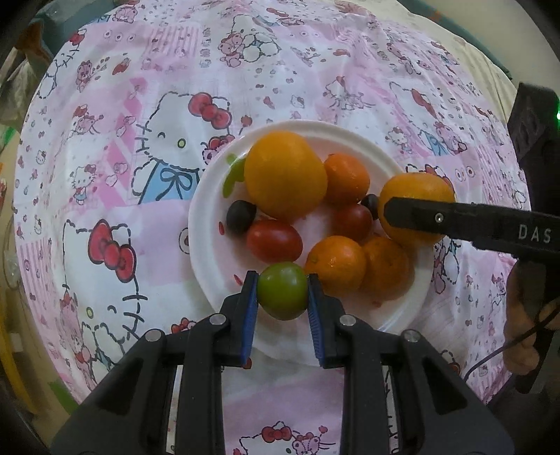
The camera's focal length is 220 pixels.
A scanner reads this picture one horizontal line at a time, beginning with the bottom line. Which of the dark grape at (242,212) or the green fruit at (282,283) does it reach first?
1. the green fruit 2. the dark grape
1. the green fruit
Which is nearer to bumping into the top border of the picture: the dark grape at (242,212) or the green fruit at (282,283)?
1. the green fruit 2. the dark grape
2. the dark grape
